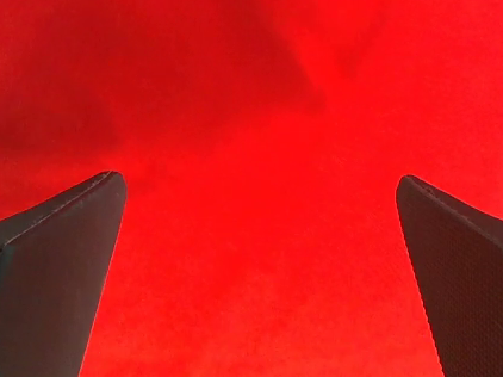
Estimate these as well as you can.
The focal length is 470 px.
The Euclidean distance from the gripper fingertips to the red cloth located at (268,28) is 5.1 cm.
